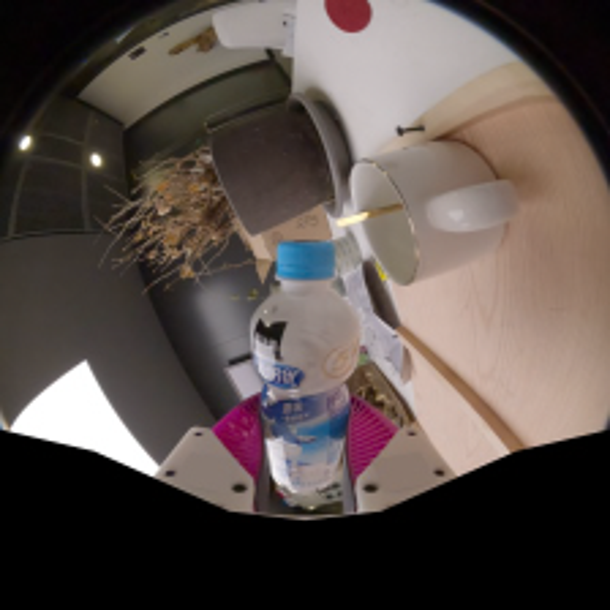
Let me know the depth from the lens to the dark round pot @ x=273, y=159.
313mm.
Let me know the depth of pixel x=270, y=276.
2493mm.
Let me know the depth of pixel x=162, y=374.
2227mm.
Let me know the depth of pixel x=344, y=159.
306mm.
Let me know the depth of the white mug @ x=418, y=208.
95mm.
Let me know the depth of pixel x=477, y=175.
90mm.
